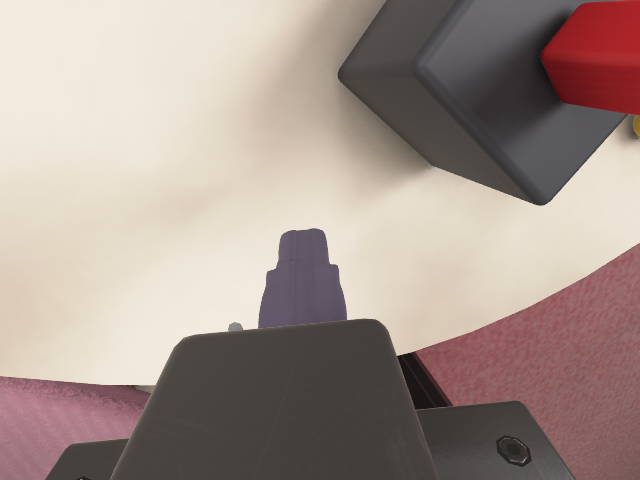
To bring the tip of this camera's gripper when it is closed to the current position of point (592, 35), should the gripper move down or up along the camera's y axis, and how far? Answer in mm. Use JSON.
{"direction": "up", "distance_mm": 84}

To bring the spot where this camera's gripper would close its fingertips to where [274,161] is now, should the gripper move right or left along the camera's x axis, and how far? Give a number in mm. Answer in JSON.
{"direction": "left", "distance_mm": 27}

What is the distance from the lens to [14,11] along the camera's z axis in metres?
0.195

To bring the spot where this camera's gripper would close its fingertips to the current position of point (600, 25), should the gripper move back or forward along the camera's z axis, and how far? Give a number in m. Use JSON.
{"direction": "back", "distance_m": 0.032}

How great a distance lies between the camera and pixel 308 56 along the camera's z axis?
241 millimetres

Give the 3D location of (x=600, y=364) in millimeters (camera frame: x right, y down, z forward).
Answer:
(1545, 686, 1881)

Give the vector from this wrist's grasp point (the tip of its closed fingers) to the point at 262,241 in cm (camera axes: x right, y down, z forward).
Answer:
(-4.1, -0.1, 12.0)

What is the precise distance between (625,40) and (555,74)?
0.096 ft

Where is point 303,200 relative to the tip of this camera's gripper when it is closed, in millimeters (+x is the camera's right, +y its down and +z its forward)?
(-6, -35, 115)

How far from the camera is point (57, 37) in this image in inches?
8.04

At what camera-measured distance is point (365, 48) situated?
220 mm

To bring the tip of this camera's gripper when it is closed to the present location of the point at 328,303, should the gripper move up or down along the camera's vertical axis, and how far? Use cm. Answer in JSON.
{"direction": "down", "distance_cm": 1.8}

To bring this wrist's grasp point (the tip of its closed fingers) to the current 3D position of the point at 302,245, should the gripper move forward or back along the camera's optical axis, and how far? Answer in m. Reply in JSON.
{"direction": "back", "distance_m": 0.020}

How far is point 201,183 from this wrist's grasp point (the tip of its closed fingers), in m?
0.129

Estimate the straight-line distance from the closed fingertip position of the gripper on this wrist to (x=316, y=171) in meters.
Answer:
0.122

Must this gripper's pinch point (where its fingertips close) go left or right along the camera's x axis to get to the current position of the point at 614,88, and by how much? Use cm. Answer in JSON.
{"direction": "right", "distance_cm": 12.8}

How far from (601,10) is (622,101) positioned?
0.038 metres

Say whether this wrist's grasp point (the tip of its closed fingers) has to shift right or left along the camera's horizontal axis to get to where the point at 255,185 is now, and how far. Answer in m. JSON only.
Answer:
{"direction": "left", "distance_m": 0.043}

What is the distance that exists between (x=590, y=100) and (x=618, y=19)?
0.107 ft

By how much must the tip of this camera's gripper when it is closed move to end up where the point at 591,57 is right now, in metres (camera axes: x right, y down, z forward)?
(0.115, -0.074, -0.034)
